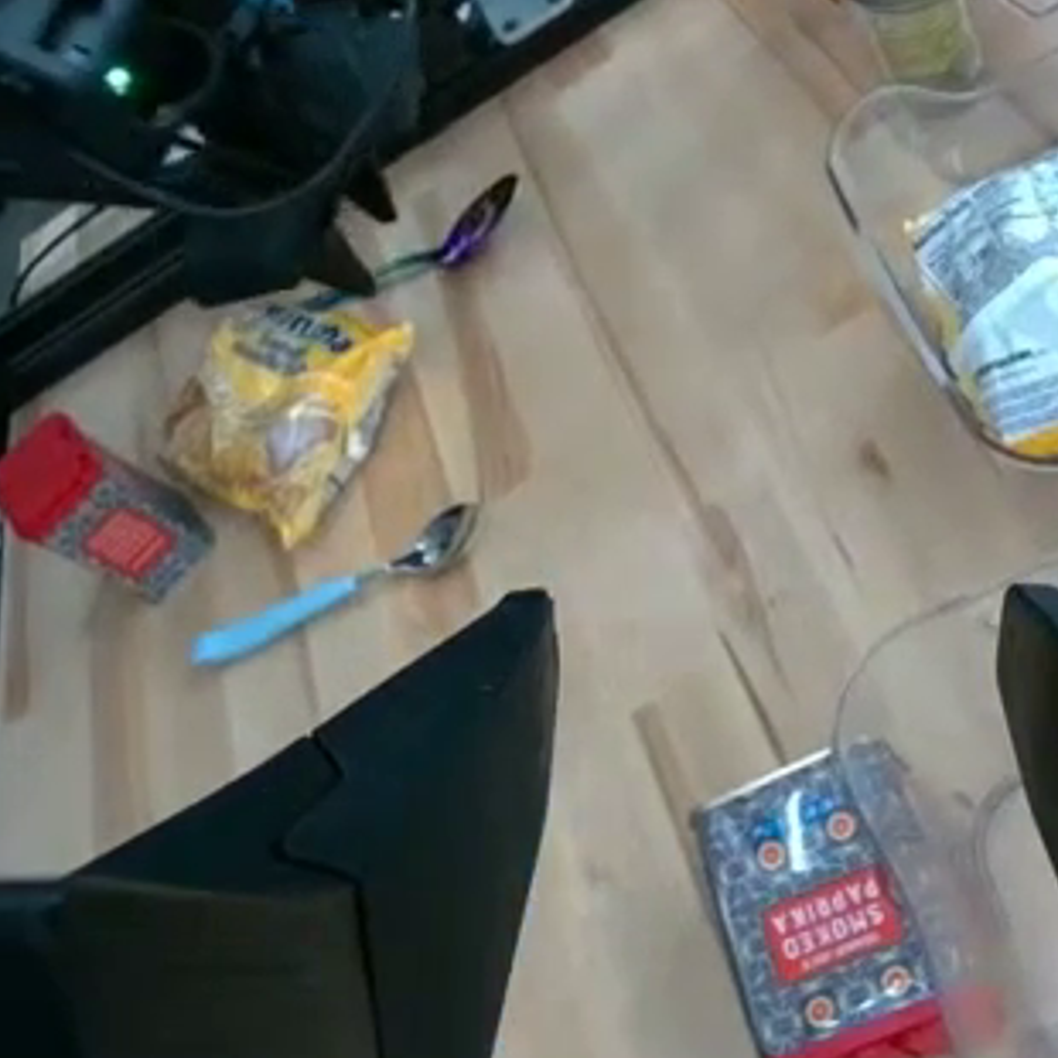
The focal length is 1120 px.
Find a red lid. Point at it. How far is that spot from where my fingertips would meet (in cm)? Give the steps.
Where the fingertips would meet: pixel (804, 651), depth ≈ 10.9 cm
Red lid: pixel (46, 469), depth ≈ 51.0 cm
Ahead = object depth − fingertip depth = 51.0 − 10.9 = 40.1 cm
Right of the fingertips ≈ -31.0 cm
Down from the fingertips ≈ -1.5 cm
Straight-line distance = √(ahead² + right² + down²) = √(40.1² + (-31.0)² + (-1.5)²) = 50.7 cm
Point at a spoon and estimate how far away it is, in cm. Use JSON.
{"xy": [237, 639], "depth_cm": 50.7}
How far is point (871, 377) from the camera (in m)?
0.45
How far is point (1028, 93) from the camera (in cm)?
49.6
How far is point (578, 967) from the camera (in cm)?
37.5
